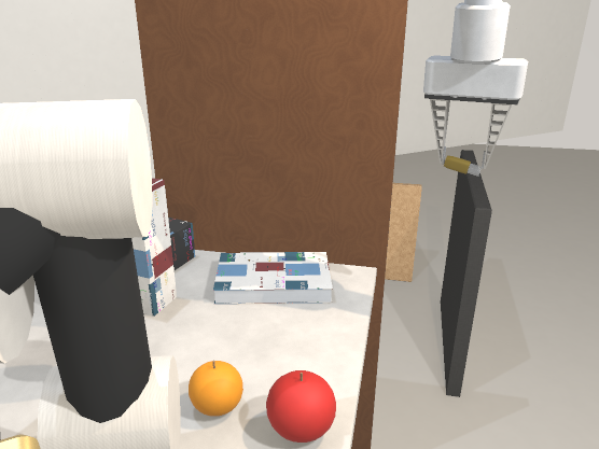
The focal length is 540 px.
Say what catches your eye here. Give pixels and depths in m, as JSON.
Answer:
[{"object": "plug", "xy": [461, 166], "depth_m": 0.707}, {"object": "book", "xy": [273, 278], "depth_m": 0.884}]

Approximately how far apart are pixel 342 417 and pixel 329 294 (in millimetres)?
254

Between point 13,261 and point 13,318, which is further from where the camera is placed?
point 13,318

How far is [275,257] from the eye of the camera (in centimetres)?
95.1

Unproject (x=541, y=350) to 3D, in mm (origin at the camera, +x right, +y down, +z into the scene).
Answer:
(998, 523, 2243)

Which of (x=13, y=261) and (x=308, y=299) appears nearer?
(x=13, y=261)

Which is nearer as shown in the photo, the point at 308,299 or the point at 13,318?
the point at 13,318

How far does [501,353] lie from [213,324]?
1749mm

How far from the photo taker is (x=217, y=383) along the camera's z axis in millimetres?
606

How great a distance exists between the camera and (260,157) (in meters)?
1.295

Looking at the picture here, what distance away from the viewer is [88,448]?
0.416 m

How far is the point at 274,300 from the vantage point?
2.829ft

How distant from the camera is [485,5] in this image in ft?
1.972

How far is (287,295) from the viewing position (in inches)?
33.82

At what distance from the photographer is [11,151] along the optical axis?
311mm

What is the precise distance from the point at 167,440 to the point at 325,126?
3.008 feet

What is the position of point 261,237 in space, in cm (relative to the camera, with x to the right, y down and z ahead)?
(-10.0, 3.4, 138.3)

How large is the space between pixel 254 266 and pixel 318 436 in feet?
1.283
